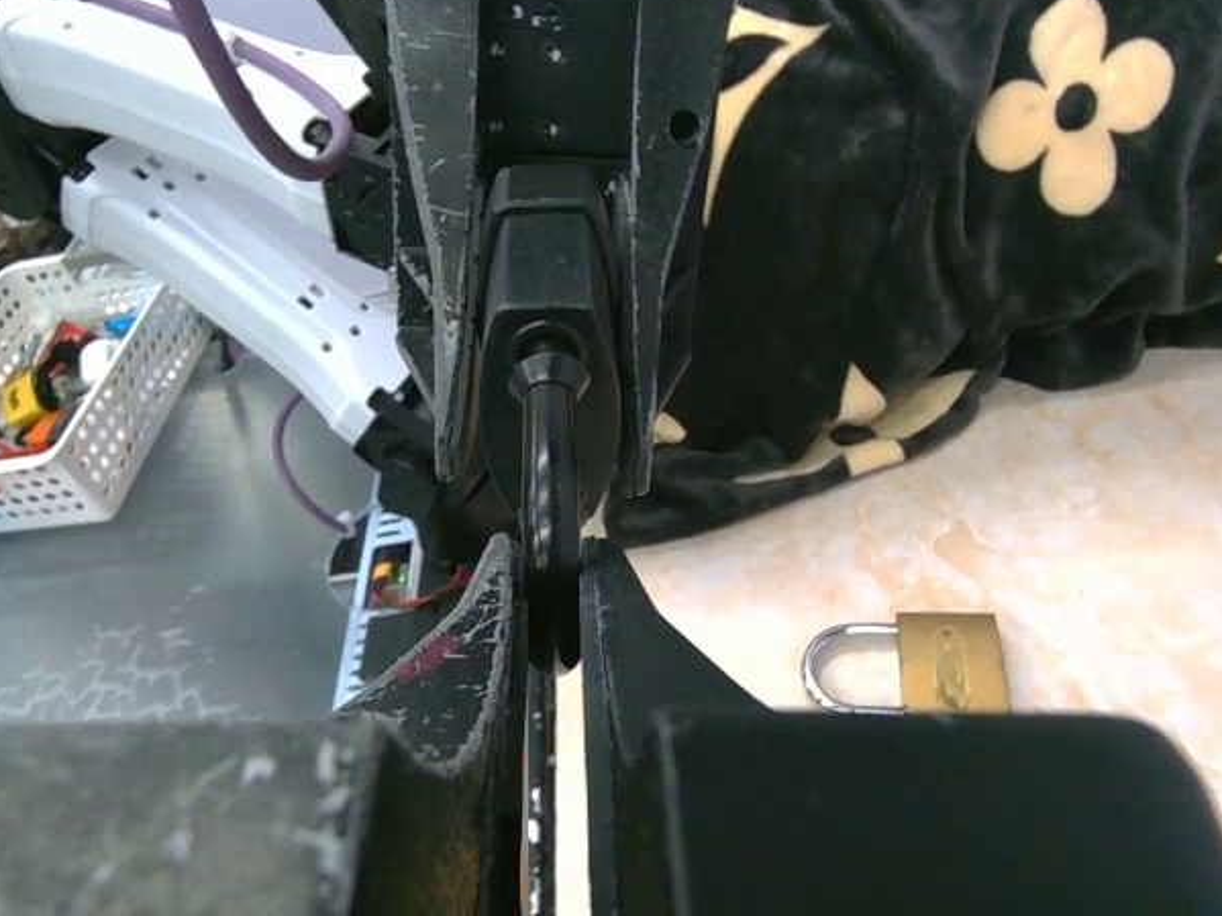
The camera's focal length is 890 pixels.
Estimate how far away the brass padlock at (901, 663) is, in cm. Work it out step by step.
Real size ≈ 10.0 cm
Edges: (802, 663), (1002, 663)
Size in pixels = 1002 − 802 = 200 px
Depth = focal length × real size / size in pixels = 890 × 10.0 / 200 = 44.5 cm
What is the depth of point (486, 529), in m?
0.567
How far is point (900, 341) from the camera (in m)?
0.525
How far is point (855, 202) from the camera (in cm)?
50.4
